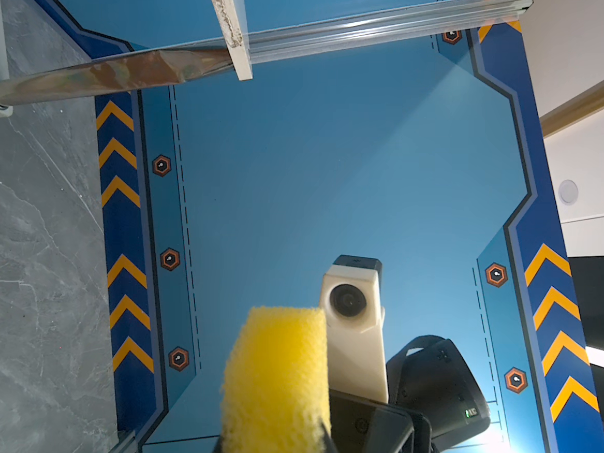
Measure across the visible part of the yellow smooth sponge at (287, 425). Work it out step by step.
True size ≈ 2.5 cm
Edges: (222, 425), (329, 425)
Apparent size = 329 - 222 = 107 px
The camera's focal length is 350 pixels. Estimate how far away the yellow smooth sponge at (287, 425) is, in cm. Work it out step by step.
Distance from the camera = focal length · true size / apparent size = 350 · 2.5 / 107 = 8.2 cm
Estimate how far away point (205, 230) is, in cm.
76.2
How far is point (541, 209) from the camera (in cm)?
72.6
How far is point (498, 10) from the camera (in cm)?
74.2
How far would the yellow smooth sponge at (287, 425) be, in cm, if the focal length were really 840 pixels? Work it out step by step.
Distance from the camera = focal length · true size / apparent size = 840 · 2.5 / 107 = 19.6 cm
